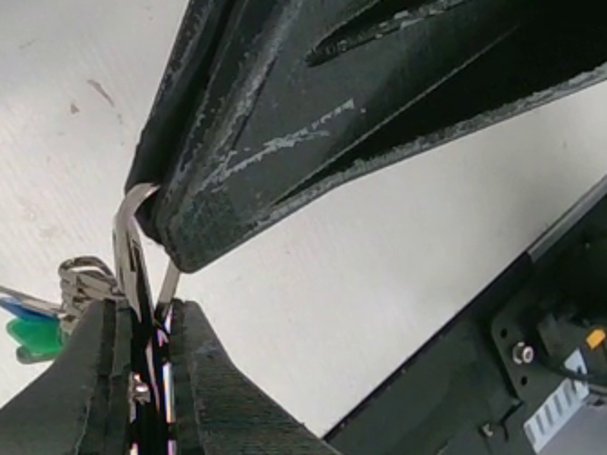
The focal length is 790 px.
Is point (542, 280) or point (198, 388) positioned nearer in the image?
point (198, 388)

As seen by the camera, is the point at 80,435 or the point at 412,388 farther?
the point at 412,388

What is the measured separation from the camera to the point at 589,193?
0.588 m

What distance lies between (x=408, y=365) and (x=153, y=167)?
403 millimetres

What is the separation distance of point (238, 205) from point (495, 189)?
16.90 inches

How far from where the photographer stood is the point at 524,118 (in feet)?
1.778

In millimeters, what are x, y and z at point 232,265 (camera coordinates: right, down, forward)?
(-38, 20, 418)

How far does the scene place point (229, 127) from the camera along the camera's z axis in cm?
11.3

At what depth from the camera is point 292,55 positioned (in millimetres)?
113

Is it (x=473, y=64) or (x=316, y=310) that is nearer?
(x=473, y=64)

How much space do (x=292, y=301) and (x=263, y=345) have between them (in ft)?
0.096

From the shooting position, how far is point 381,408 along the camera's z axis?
487 millimetres

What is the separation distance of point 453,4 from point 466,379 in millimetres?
434

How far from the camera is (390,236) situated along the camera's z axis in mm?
482

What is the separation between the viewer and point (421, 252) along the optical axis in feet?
1.630

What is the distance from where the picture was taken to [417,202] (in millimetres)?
493

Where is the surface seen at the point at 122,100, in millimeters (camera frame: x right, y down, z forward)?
(-89, -62, 376)

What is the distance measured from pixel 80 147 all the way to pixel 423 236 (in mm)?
225

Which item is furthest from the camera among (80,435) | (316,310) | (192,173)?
(316,310)

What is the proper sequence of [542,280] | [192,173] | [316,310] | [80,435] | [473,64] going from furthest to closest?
[542,280], [316,310], [473,64], [192,173], [80,435]

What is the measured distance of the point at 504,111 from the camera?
133 mm

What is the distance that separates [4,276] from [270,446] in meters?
0.297

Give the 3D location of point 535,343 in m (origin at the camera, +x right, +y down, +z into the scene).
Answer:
(0.150, 0.076, 0.554)
